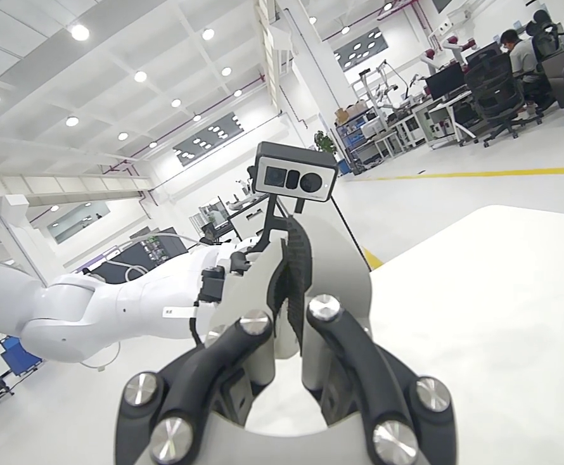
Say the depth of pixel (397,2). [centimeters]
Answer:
603.9 cm.
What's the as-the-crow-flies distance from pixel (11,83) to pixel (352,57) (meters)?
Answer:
5.720 m.
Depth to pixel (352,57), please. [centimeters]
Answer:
613.0 cm.
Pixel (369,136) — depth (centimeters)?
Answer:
542.7 cm.
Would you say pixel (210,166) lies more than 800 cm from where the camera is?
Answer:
No.
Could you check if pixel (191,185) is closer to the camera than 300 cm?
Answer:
No.
